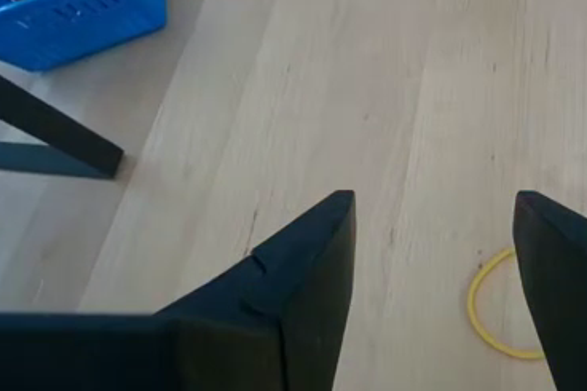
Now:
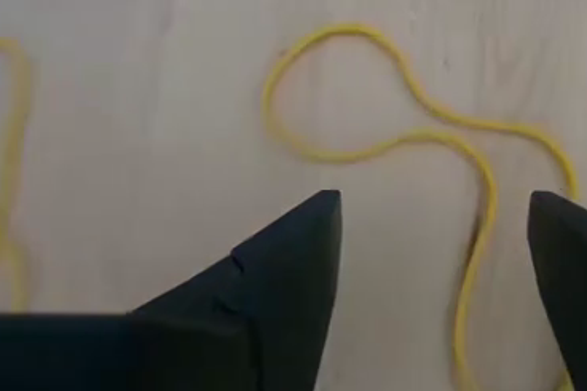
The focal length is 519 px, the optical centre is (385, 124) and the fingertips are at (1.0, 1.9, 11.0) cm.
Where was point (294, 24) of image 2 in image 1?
[487, 243]
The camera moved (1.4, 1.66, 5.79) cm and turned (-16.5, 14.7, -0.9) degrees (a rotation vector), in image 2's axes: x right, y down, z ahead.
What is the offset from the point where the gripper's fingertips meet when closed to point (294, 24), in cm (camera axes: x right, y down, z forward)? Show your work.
In image 1: (487, 243)
Lens distortion: small
With the camera's turn undone = (487, 243) rotated by (16.5, -14.7, 0.9) degrees = (350, 90)
Parallax in y = 90 - 24 = 66 px
Pixels from centre = 90 - 124 = -34 px
Depth = (focal length · move down - pixels from centre · move ahead) / parallax = (519 · 1.66 - (-34) · 5.79) / 66 = (861.54 - (-196.86)) / 66 = 1058.4 / 66 = 16.0 cm
Right of the camera = (x - centre x) · depth / focal length = (294 - 385) · 16.0 / 519 = -2.8 cm
Down from the camera = (y - centre y) · depth / focal length = (24 - 124) · 16.0 / 519 = -3.1 cm
Offset = (right, down, depth) - fingertips = (-2.8, -3.1, 16.0) - (1.0, 1.9, 11.0) = (-3.8, -5.0, 5.0) cm
Would the fingertips close on that exact spot? no
